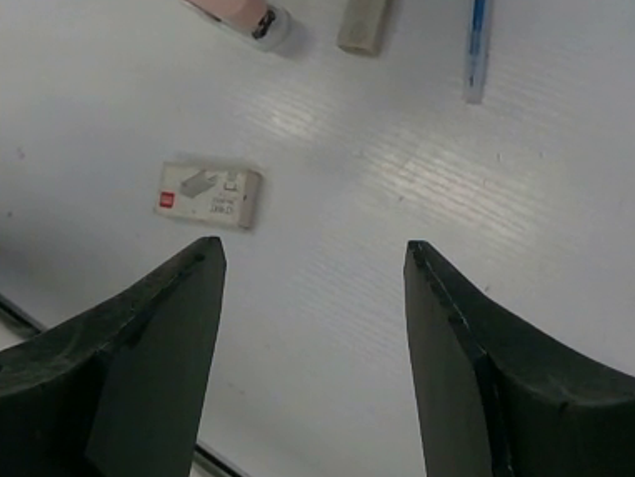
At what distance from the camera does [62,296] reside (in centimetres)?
40.1

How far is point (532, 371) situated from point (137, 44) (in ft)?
1.236

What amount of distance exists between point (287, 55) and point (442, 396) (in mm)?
289

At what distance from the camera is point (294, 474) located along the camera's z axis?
33.1cm

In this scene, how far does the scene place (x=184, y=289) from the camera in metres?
0.118

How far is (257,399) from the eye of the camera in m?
0.342

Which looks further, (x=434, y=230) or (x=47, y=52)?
(x=47, y=52)

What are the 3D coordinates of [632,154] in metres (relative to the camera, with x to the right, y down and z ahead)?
(0.139, -0.037, 0.282)

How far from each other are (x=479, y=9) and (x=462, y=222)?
10.6 centimetres

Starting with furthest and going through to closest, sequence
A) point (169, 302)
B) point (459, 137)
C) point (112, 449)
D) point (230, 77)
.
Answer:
point (230, 77)
point (459, 137)
point (169, 302)
point (112, 449)

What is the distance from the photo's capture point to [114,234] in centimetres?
39.1

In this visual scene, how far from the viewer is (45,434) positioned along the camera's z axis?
0.065 metres

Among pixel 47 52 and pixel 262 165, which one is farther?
pixel 47 52

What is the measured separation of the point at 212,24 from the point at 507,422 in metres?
0.357

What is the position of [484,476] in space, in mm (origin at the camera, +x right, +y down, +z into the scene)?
(18, 25, 71)

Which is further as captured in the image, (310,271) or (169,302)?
(310,271)

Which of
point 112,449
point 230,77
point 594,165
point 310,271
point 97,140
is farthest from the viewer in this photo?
point 97,140

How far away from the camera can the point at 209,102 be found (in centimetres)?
37.4

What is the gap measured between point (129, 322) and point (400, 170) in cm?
24.2

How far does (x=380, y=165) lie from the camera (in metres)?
0.328

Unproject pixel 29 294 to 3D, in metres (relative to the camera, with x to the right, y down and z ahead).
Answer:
(-0.177, 0.034, 0.412)

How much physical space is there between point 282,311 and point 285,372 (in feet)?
0.100

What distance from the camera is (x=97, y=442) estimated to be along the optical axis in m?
0.078
